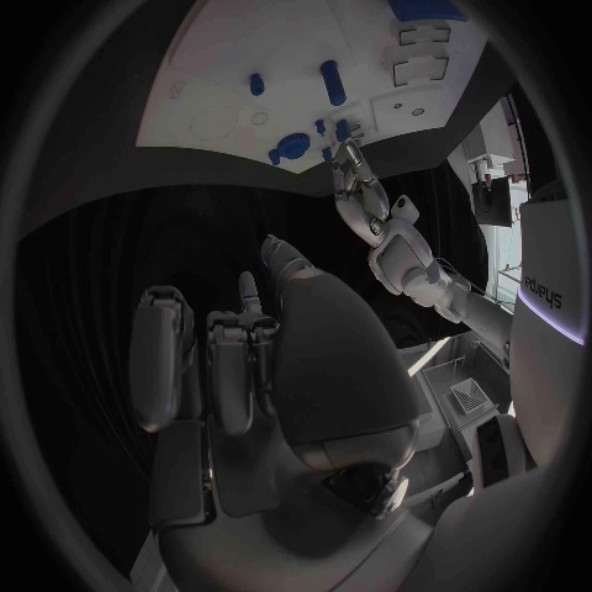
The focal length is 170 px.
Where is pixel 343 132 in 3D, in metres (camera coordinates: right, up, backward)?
(0.081, 0.207, -0.207)

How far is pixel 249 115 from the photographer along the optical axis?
0.162 metres

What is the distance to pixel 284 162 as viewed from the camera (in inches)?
13.12

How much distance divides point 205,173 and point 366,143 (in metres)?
0.356

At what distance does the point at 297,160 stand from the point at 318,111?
16.6cm

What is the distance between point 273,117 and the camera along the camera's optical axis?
0.181 meters

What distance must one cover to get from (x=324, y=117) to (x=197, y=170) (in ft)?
0.771

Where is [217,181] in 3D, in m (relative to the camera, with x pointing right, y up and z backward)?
(-0.173, 0.209, -0.323)

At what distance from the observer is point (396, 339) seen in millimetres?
1192

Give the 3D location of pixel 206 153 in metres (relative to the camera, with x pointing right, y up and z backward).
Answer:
(-0.139, 0.184, -0.208)

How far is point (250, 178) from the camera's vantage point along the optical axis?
14.59 inches

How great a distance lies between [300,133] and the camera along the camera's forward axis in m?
0.235

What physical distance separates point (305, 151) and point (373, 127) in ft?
0.457

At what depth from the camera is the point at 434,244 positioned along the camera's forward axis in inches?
40.62

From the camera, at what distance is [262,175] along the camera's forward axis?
37.9 centimetres

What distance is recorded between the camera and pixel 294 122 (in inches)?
7.96
